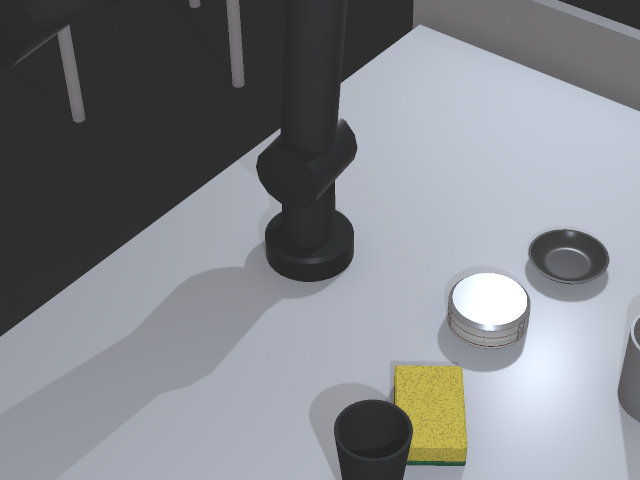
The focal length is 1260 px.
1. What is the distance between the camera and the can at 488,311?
4.2 feet
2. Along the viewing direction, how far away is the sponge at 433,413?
3.9 feet
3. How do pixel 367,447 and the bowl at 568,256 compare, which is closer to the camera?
pixel 367,447
